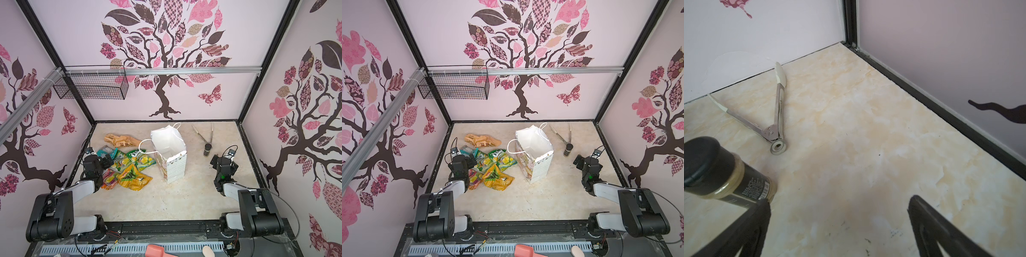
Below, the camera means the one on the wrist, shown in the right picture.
am i left of the small dark jar at (713, 171)
(A) No
(B) Yes
A
Distance of the small dark jar at (713, 171) from the lens?
(A) 110 cm
(B) 24 cm
(C) 11 cm
(D) 51 cm
C
